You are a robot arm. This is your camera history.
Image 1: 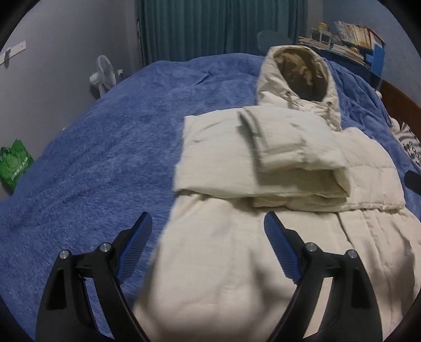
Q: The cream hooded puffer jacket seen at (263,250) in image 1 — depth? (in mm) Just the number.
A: 140
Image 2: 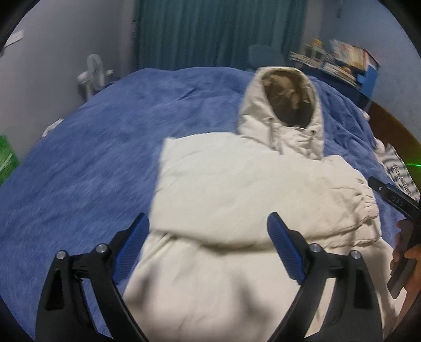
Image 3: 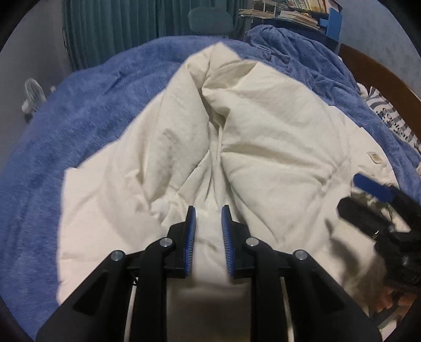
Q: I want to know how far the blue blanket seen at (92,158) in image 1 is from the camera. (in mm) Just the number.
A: 267
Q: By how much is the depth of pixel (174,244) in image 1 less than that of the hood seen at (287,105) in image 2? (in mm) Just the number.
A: 313
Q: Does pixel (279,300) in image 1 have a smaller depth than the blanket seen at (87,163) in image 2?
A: yes
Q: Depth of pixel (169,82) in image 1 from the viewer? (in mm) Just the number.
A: 570
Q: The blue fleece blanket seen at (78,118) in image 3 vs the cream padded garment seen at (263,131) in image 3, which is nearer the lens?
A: cream padded garment
